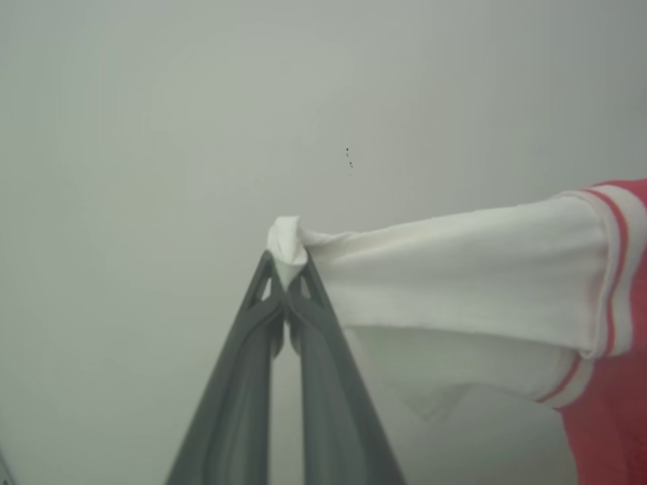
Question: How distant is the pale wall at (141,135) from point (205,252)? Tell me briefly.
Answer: Straight-line distance, point (205,252) to the pale wall at (141,135): 23.5 centimetres.

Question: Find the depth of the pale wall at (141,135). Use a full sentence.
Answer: The distance between the camera and the pale wall at (141,135) comes out to 54.4 centimetres.

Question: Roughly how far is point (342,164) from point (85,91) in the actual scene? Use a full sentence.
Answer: In the real scene, point (342,164) and point (85,91) are separated by 47.0 centimetres, point to point.

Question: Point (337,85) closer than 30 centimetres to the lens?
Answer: No.

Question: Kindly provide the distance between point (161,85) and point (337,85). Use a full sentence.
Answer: Measured point to point, point (161,85) and point (337,85) are 31.0 centimetres apart.

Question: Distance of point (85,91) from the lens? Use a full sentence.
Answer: Relative to the camera, point (85,91) sits at a depth of 52.8 centimetres.

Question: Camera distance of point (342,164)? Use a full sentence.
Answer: Point (342,164) sits 58.5 centimetres from the camera.

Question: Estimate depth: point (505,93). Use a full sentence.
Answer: The distance between the camera and point (505,93) comes out to 60.6 centimetres.

